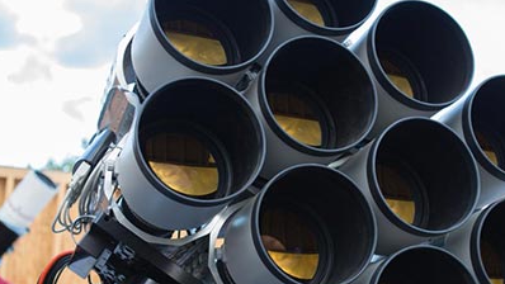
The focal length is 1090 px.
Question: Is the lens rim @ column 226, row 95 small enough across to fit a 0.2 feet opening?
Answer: Nope

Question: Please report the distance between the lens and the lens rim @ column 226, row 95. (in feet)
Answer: 5.0 feet

